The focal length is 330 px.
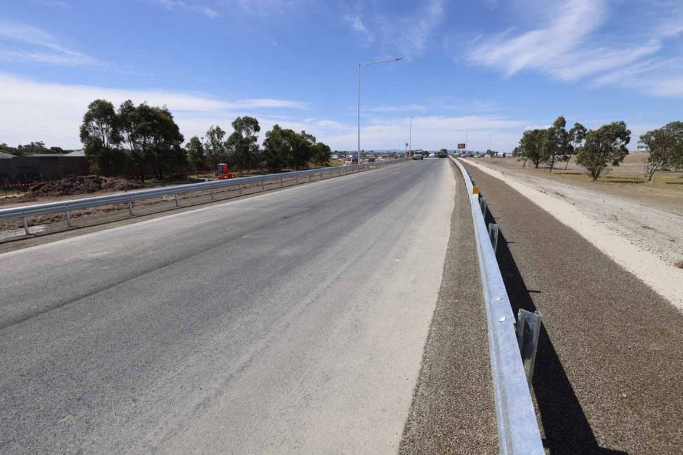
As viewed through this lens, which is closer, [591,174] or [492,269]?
[492,269]

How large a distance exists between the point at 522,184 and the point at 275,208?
18.9 meters

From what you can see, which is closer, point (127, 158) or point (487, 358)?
point (487, 358)

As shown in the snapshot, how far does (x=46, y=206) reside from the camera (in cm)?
963

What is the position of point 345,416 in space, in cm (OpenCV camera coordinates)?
(3, 148, 258)

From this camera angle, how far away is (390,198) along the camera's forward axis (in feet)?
49.6

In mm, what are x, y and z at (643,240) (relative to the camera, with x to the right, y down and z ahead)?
(7325, 317, 7945)

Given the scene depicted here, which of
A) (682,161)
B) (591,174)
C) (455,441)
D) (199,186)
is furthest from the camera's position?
(591,174)

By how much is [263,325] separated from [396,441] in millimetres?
2148

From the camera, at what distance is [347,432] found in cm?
242

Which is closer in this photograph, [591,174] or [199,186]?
[199,186]

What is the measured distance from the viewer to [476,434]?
234cm

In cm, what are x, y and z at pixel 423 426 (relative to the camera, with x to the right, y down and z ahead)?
(61, 149, 245)

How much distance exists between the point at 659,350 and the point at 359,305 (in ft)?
10.5

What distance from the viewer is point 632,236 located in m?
8.32

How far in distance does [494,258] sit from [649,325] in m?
1.85

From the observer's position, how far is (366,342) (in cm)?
363

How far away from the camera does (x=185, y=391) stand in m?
2.88

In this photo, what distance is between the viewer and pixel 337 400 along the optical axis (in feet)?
9.04

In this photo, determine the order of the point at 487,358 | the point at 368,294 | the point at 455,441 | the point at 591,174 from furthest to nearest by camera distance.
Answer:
the point at 591,174 → the point at 368,294 → the point at 487,358 → the point at 455,441

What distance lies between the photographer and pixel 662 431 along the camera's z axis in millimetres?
2311

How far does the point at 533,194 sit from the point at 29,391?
780 inches

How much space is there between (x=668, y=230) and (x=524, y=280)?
27.4ft
